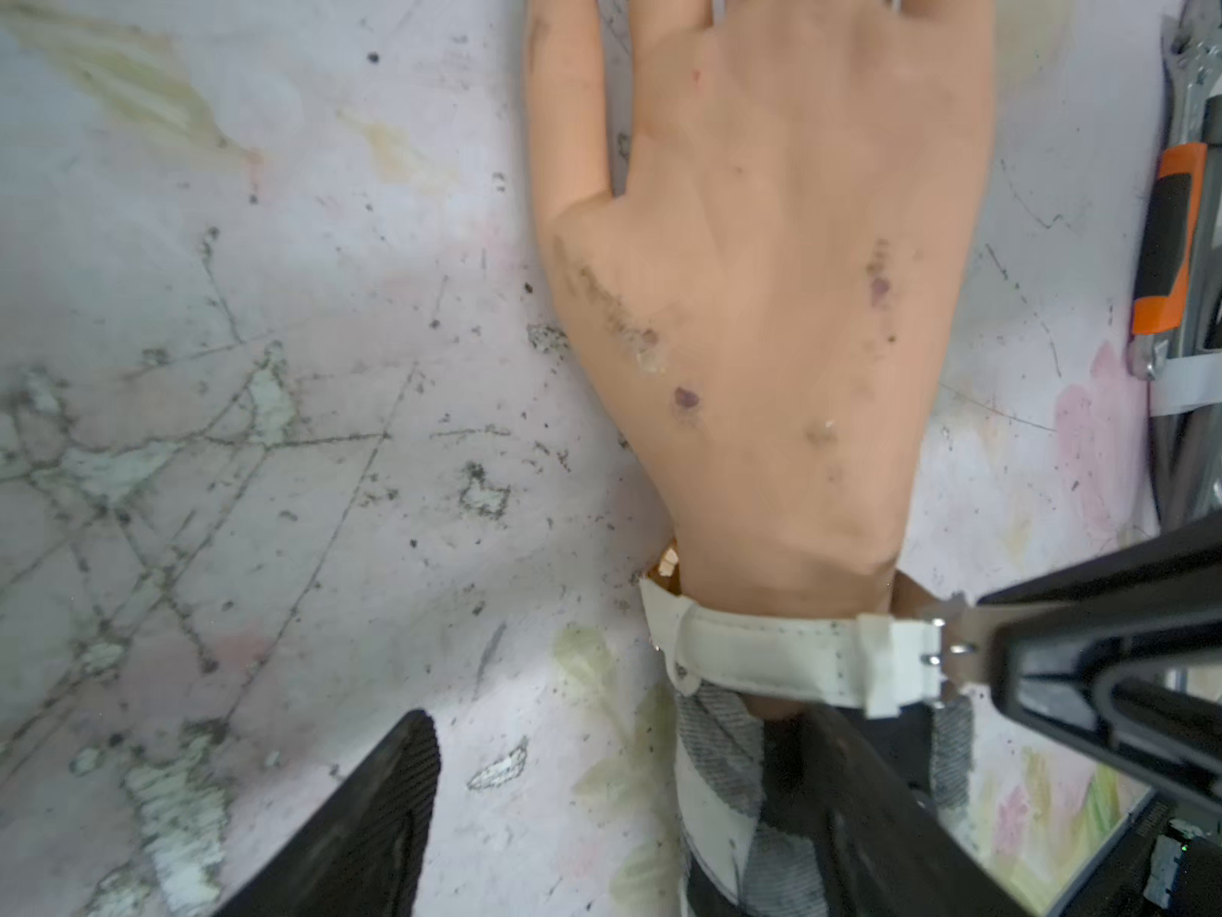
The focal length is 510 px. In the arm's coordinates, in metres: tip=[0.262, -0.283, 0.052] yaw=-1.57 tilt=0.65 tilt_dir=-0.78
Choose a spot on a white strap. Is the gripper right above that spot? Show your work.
White strap: pixel (846, 663)
Spot straight below the gripper: (551, 662)
Offset right in the image ≈ 0.032 m
Offset up in the image ≈ 0.015 m
Image right, in the arm's axes = (cos(yaw), sin(yaw)) = (cos(-1.57), sin(-1.57)) = (0.001, -1.000)
Image up, in the arm's axes = (-sin(yaw), cos(yaw)) = (1.000, 0.001)
Move = offset right · image right + offset up · image up = 0.032 · (0.001, -1.000) + 0.015 · (1.000, 0.001) = (0.015, -0.032) m
New position = tip + move = (0.262, -0.283) + (0.015, -0.032) = (0.277, -0.315) m
Distance to move = √(0.015² + (-0.032)²) = 0.035 m
Lined up (within 0.02 m)? 0.035 ≥ 0.02, so no
